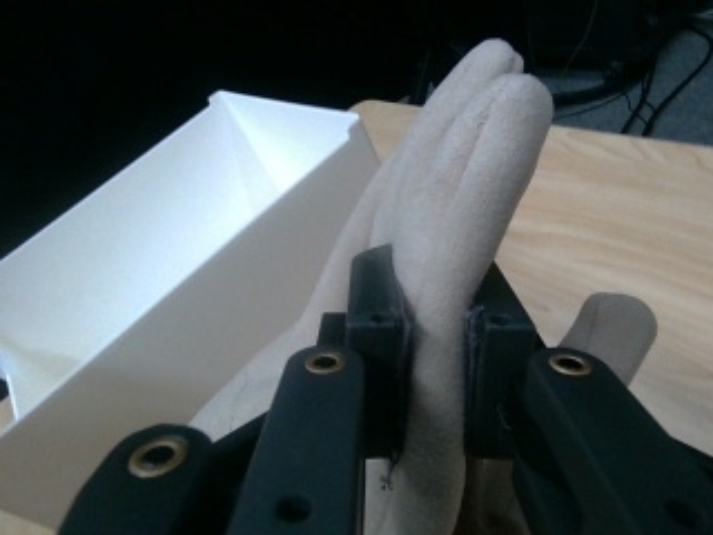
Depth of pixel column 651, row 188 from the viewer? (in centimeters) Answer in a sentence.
The depth is 35.7cm.

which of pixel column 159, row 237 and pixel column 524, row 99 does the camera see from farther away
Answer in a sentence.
Pixel column 159, row 237 is deeper.

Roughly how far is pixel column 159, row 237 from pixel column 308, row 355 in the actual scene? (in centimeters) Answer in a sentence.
I get 41.7cm.

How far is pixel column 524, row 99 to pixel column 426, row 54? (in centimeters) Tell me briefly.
Approximately 151.0cm.

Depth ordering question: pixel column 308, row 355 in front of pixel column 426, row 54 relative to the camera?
yes

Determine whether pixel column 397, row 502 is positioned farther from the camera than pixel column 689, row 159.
no

